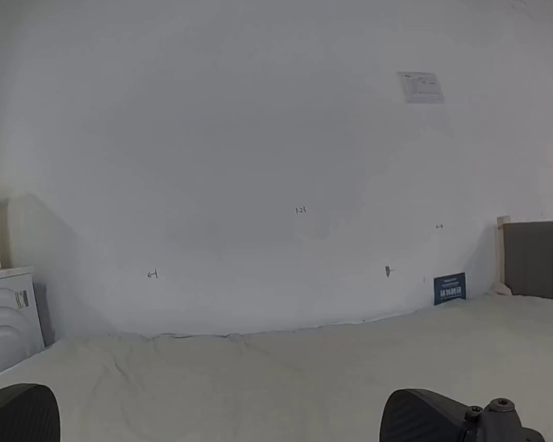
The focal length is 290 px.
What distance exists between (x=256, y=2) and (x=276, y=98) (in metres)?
0.571

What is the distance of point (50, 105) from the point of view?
1.184m

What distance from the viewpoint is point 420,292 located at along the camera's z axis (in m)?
1.179

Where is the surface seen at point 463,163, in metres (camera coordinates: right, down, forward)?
(0.884, -0.277, 1.221)

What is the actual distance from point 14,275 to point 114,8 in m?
1.503

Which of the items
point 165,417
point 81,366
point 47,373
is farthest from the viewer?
point 81,366

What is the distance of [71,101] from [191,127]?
702 millimetres

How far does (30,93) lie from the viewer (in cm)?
118.5

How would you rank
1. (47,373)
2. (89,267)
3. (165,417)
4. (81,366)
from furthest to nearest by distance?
(89,267) → (81,366) → (47,373) → (165,417)

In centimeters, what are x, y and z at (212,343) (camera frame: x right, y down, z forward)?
(-22.0, 43.7, 97.2)

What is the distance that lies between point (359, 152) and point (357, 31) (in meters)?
0.635

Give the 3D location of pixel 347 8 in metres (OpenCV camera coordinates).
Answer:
(0.404, -1.076, 1.243)

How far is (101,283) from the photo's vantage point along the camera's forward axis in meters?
1.149

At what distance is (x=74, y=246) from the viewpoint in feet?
3.795

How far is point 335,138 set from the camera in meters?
1.207

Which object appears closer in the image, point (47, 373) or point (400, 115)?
point (47, 373)

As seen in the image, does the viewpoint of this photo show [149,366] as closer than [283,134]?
Yes

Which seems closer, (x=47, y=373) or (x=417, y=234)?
(x=47, y=373)

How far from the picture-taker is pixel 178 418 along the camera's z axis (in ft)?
1.620

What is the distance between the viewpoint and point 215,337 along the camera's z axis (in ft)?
3.392

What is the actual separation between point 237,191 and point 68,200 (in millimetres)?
827

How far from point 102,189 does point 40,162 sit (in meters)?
0.450

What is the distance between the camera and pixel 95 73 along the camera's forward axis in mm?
1192
